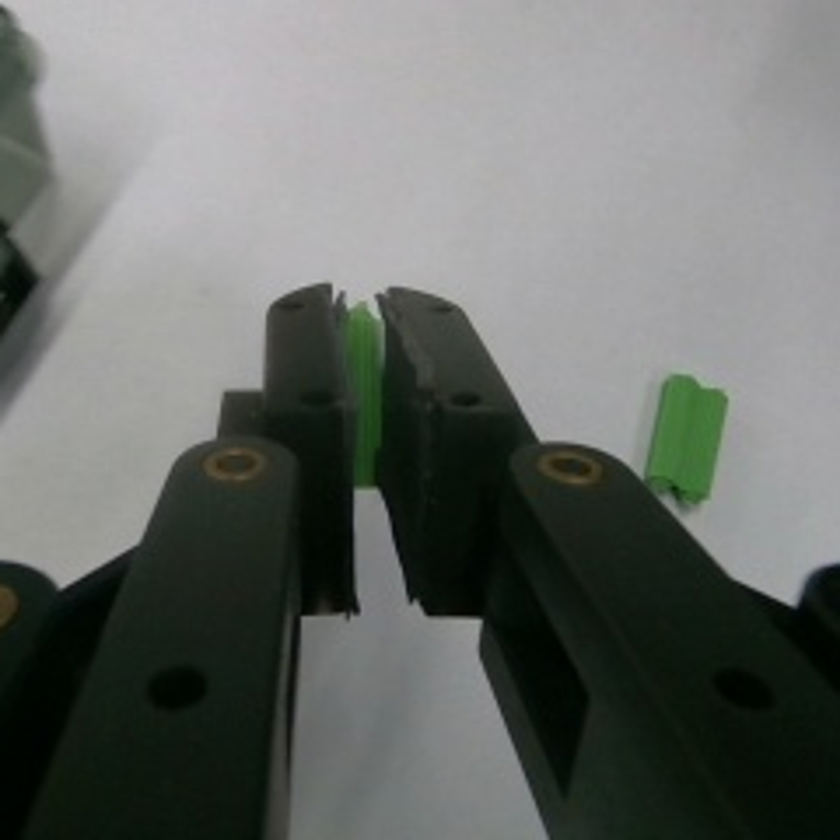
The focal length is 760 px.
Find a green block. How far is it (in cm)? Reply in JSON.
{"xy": [694, 407], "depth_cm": 15.9}
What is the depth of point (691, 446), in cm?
15.7
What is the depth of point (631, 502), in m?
0.073
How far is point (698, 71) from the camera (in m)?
0.190
